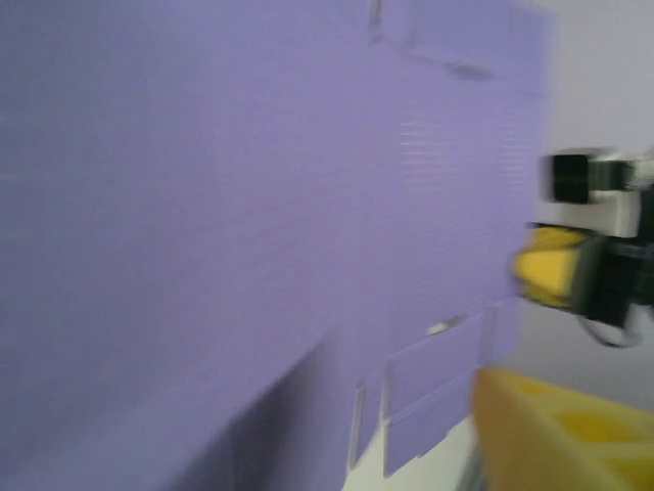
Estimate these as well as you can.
The camera sees point (610,93) at a depth of 60 cm.
The camera sees point (557,337) at a depth of 72 cm.
The camera sees point (521,356) at a depth of 75 cm.
The camera sees point (606,62) at a depth of 60 cm.
